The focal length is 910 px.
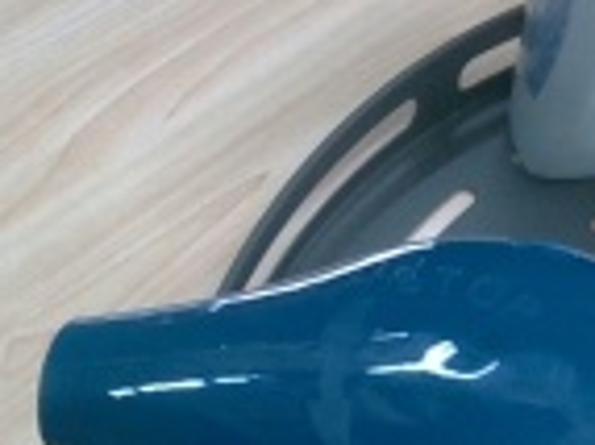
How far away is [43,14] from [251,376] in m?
0.35

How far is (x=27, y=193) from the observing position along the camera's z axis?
33.4 cm

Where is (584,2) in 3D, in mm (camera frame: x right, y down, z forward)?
(79, -60, 251)

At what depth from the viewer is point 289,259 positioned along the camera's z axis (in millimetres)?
300

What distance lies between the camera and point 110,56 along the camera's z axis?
0.37 m

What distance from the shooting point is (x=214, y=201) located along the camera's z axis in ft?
1.07

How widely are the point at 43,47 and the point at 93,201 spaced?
0.08 m

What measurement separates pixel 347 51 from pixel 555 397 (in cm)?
31.1

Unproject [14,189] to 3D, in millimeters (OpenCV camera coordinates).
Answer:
(-100, -11, 335)

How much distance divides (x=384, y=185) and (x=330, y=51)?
2.82 inches

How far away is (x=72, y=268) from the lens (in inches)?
12.29

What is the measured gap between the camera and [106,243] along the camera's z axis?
1.042ft

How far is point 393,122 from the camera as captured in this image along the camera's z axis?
0.33 m

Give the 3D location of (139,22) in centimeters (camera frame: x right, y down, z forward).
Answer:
(-6.2, -7.9, 38.4)

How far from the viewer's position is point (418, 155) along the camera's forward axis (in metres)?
0.33

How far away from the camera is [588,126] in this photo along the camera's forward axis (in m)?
0.29

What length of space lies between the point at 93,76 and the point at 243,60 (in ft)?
0.19

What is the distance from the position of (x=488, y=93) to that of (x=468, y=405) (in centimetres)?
28.7
